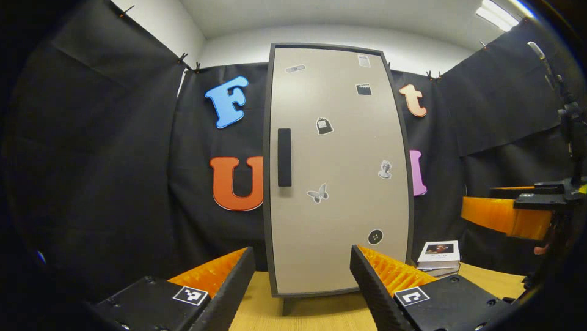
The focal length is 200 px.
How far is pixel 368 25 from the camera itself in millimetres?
1428

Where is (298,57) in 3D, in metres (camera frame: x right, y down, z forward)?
(0.010, -0.370, 0.508)

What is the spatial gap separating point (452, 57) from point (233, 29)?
2.448 m

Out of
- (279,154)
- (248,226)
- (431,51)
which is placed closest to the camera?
(279,154)

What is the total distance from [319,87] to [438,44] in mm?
2186

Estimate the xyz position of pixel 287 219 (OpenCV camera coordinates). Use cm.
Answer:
(-1.5, 13.8, 42.3)

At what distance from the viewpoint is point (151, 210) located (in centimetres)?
71.3

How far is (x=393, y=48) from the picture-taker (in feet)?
4.463

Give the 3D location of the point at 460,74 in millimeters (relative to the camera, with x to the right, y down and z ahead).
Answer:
(1109, -698, 810)

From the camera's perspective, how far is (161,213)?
2.509 ft

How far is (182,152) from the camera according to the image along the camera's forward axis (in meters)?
0.892

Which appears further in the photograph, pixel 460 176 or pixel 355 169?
pixel 460 176

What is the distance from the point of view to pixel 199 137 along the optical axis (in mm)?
931

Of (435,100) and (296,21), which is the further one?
(296,21)

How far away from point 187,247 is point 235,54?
1739mm

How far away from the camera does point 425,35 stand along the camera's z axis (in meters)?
1.355

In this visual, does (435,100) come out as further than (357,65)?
Yes

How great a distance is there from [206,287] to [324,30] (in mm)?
2109

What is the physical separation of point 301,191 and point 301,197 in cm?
1.7

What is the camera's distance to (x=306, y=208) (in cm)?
43.0

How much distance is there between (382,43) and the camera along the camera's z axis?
1.382 meters

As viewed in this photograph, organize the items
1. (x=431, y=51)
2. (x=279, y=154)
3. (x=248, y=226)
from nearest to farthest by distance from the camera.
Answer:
(x=279, y=154)
(x=248, y=226)
(x=431, y=51)

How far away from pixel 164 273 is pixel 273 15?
2438 millimetres
